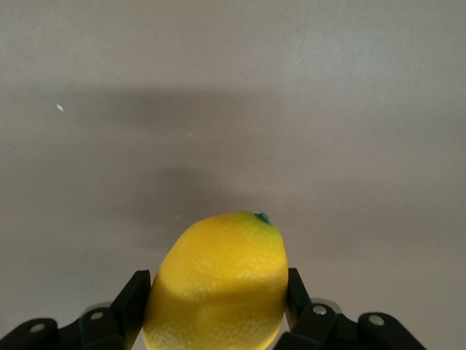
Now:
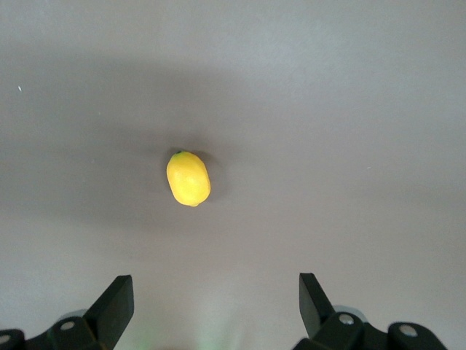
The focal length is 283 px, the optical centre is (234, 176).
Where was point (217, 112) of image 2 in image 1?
[401, 109]
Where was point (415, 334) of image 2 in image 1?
on the gripper
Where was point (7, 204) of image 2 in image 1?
[52, 295]
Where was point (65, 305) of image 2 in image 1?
out of view
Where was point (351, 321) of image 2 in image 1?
on the gripper
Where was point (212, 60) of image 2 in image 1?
[400, 10]
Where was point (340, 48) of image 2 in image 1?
out of view
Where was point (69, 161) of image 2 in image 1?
[141, 222]
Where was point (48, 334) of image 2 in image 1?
on the gripper
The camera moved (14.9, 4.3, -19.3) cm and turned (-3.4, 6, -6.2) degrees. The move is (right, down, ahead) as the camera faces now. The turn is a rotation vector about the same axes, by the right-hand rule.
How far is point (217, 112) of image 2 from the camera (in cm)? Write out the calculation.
Same point in image 1: (401, 109)
Lens distortion: small
Corrected for the turn = (401, 109) rotated by (3.4, -6, 6.2) degrees = (372, 111)
Shift in x = 372 - 217 = 155 px
Pixels from centre = 372 - 234 = 138 px
Depth = (focal length · move right - pixels from centre · move ahead) / shift = (283 · 14.9 - 138 · (-19.3)) / 155 = (4216.7 - (-2663.4)) / 155 = 6880.1 / 155 = 44.4 cm
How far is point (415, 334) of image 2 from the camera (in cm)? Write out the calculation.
Same point in image 1: it moves with the camera, so can't triangulate
Depth ≈ 9.2 cm
